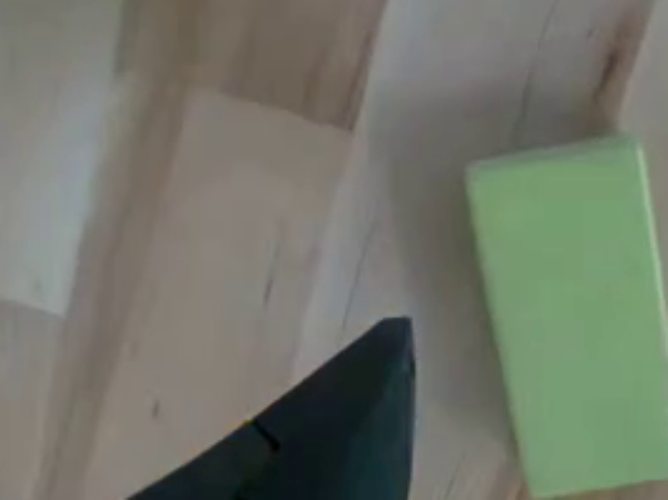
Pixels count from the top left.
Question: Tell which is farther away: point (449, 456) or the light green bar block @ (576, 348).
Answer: point (449, 456)

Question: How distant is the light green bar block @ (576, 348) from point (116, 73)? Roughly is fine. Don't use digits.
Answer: nine centimetres

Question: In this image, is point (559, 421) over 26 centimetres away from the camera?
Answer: no

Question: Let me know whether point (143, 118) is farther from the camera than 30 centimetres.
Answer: no

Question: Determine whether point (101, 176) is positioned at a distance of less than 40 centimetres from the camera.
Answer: yes

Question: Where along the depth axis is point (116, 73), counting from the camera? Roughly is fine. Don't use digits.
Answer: fifteen centimetres

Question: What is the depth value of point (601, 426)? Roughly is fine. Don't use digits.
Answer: fourteen centimetres

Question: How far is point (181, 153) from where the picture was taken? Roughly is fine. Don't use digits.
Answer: fifteen centimetres

